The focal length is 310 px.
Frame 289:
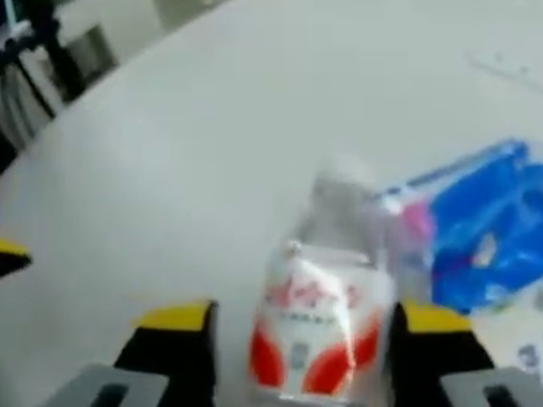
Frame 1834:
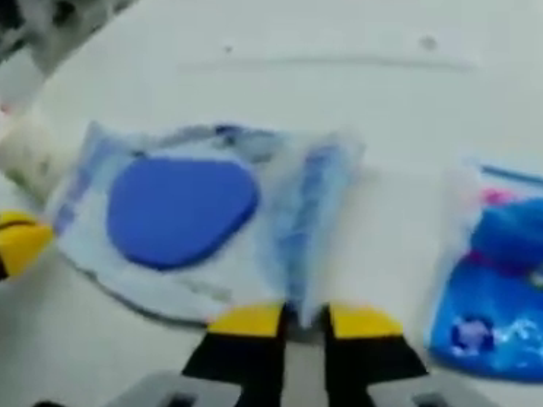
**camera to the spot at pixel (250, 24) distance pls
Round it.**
Roughly 33 cm

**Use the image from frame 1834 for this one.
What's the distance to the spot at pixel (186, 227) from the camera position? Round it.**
Roughly 16 cm

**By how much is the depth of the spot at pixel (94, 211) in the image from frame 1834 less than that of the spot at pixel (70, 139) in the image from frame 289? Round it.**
12 cm

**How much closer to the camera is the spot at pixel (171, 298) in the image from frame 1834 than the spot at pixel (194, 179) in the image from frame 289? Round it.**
9 cm

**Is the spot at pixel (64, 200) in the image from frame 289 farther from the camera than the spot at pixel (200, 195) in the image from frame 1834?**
Yes

